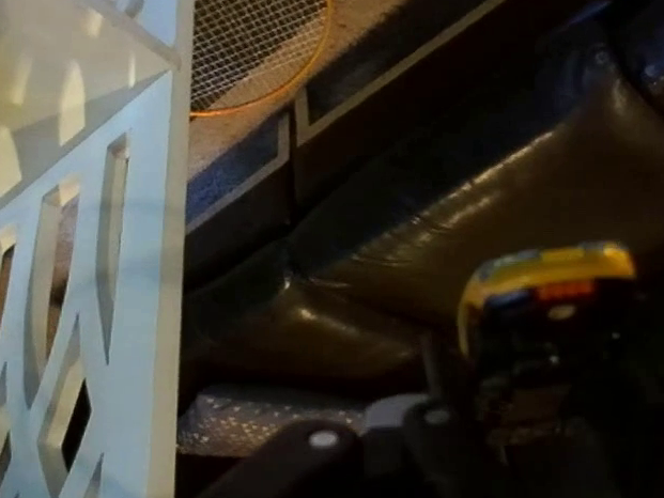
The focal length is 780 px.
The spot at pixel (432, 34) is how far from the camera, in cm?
126.9
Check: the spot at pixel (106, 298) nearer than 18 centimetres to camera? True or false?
false
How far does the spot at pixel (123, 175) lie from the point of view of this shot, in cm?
41.0
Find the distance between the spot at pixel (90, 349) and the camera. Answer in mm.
354
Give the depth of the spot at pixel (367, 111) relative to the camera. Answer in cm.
132.0
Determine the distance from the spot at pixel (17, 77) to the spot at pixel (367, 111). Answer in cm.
95.9
